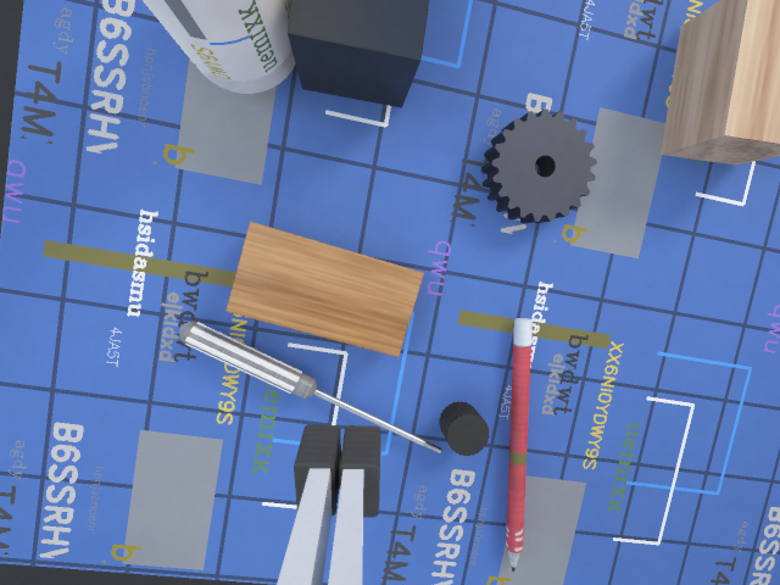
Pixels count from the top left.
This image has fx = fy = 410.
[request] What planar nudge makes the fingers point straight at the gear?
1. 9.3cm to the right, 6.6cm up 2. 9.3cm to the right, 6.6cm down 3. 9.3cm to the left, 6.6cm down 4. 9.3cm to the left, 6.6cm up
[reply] 1.
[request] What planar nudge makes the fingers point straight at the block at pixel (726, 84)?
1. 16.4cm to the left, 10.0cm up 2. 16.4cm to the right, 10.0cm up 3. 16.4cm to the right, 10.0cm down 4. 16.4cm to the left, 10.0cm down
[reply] 2.
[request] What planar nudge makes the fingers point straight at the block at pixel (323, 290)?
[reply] 1.6cm to the left, 1.4cm up.
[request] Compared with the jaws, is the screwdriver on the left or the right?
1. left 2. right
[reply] 1.
